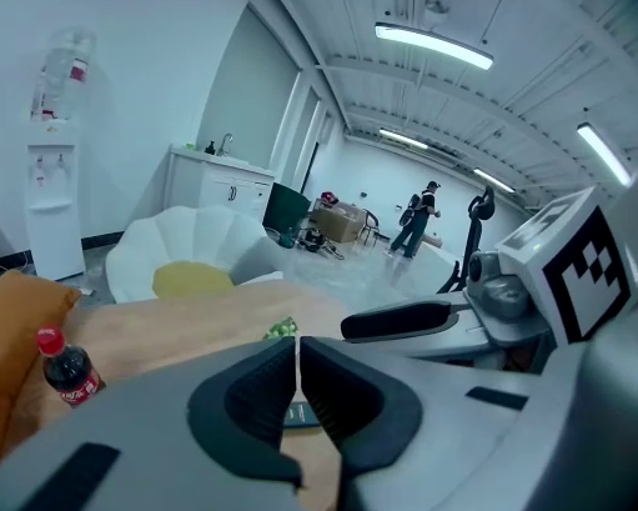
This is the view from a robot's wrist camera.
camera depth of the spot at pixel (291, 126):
252.5 cm
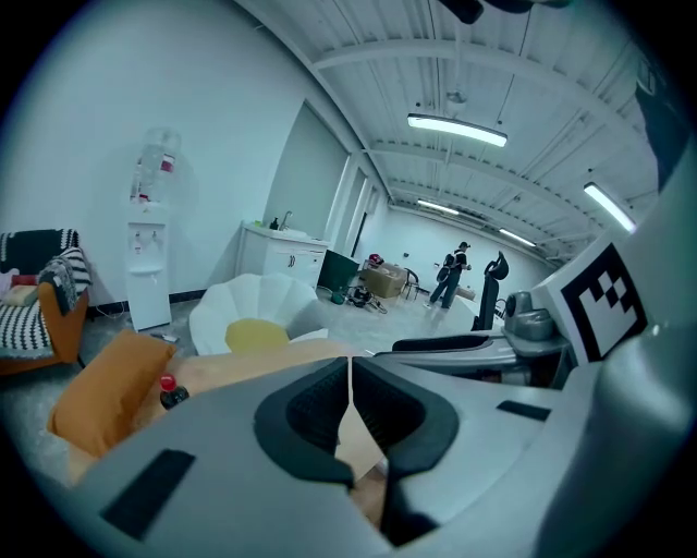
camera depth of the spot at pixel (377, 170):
349.4 cm
